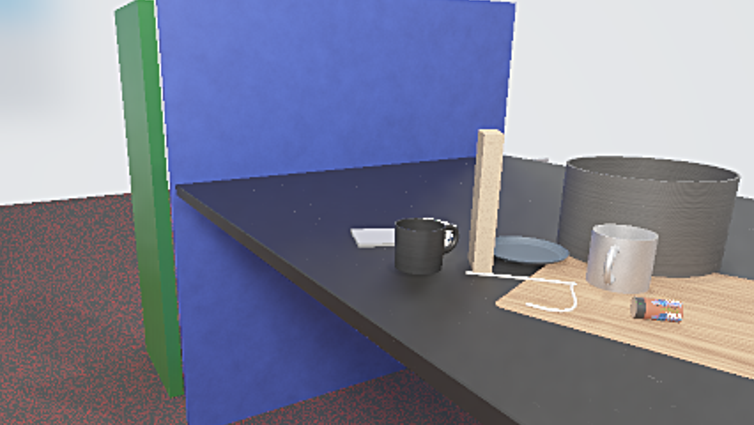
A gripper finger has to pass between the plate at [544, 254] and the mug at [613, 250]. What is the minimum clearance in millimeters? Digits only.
43

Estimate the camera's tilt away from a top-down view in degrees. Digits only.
76

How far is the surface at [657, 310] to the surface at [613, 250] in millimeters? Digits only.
97

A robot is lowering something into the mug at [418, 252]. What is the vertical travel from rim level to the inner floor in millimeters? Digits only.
62

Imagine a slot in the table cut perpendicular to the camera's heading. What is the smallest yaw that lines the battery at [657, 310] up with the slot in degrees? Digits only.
9

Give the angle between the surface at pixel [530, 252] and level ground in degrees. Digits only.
1

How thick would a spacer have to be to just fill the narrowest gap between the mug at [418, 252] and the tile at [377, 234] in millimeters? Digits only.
66

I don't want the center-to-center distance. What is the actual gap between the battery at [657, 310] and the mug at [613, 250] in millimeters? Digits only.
46

